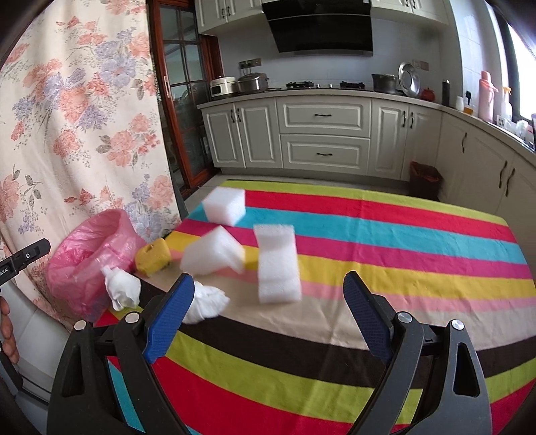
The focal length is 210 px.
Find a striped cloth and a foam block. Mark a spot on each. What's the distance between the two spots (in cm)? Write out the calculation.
Striped cloth: pixel (285, 369), depth ≈ 18.0 cm
Foam block: pixel (224, 206), depth ≈ 36.8 cm
Difference across the image ≈ 21.0 cm
Depth difference = 36.8 - 18.0 = 18.8 cm
Total distance = sqrt(difference across the image^2 + depth difference^2) = sqrt(21.0^2 + 18.8^2) = 28.2 cm
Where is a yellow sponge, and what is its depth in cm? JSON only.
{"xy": [153, 257], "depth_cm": 30.4}
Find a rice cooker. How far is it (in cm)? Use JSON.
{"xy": [224, 86], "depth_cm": 164.2}
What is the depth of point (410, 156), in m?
1.281
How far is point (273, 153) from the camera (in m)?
1.760
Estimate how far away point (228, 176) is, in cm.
209.5
